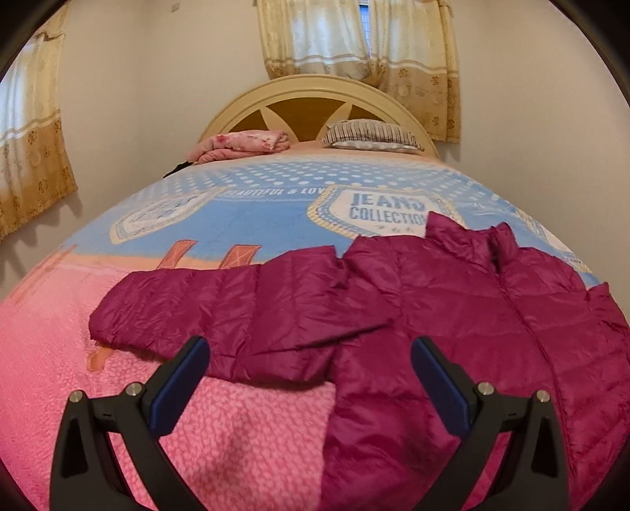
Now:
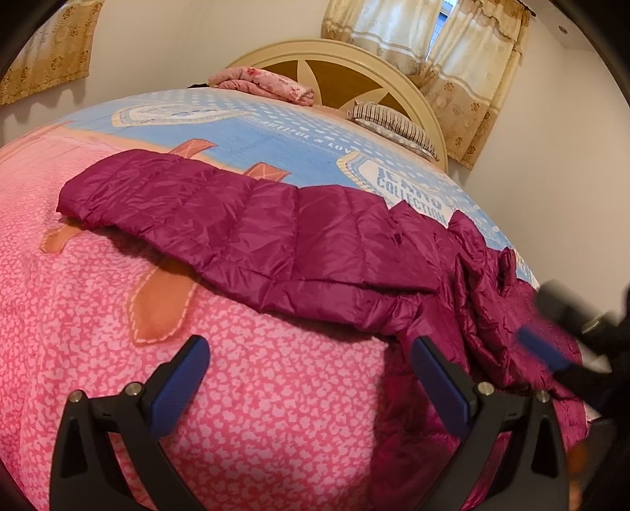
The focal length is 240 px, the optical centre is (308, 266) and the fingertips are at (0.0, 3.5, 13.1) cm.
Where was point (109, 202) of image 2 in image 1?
[124, 326]
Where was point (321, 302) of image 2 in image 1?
[267, 369]
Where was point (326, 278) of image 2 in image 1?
[268, 349]
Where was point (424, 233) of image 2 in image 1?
[381, 262]
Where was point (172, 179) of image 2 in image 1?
[162, 296]
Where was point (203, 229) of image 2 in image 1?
[187, 333]
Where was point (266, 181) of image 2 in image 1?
[234, 268]
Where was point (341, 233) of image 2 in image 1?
[280, 307]
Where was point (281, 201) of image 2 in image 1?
[244, 286]
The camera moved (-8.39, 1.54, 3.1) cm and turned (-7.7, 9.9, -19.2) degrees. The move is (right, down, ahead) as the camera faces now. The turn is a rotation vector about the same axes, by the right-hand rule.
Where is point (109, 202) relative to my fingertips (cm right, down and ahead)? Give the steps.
Match in image 1: (124, 326)
Lens distortion: too large to triangulate
Depth ≈ 12.8 cm
Right of the camera ≈ -14.9 cm
Down from the camera ≈ -4.8 cm
Offset = (right, down, depth) − fingertips = (-14.9, -4.8, 12.8) − (0.0, 3.5, 13.1) = (-14.9, -8.3, -0.3) cm
Between the fingers? no
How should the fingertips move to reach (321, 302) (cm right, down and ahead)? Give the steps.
Match in image 1: (267, 369)
Lens distortion: small
Without the rotation = (267, 369) rotated by (7.7, -9.9, 19.2) degrees = (199, 312)
Parallax in x = 199 − 321 = -122 px
Pixels from centre = 199 − 308 = -109 px
Depth = (focal length × move right − pixels from centre × move ahead) ÷ parallax = (240 × (-8.39) − (-109) × 3.1) ÷ (-122) = (-2013.6 − (-337.9)) ÷ (-122) = -1675.7 ÷ (-122) = 13.7 cm
Right of the camera = (x − centre x) × depth ÷ focal length = (321 − 308) × 13.7 ÷ 240 = 0.7 cm
Down from the camera = (y − centre y) × depth ÷ focal length = (302 − 266) × 13.7 ÷ 240 = 2.1 cm
Offset = (right, down, depth) − fingertips = (0.7, 2.1, 13.7) − (0.0, 3.5, 13.1) = (0.7, -1.4, 0.6) cm
Between the fingers? maybe
